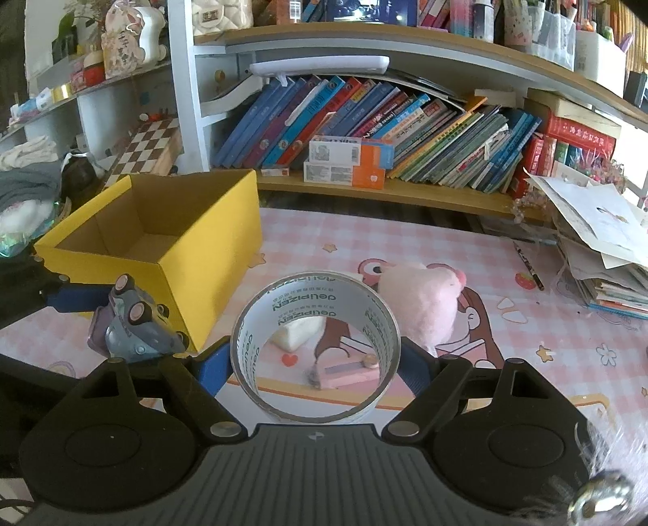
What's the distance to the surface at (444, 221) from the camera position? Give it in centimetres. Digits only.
59.5
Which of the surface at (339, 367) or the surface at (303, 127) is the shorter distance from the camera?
surface at (339, 367)
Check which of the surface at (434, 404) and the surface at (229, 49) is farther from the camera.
surface at (229, 49)
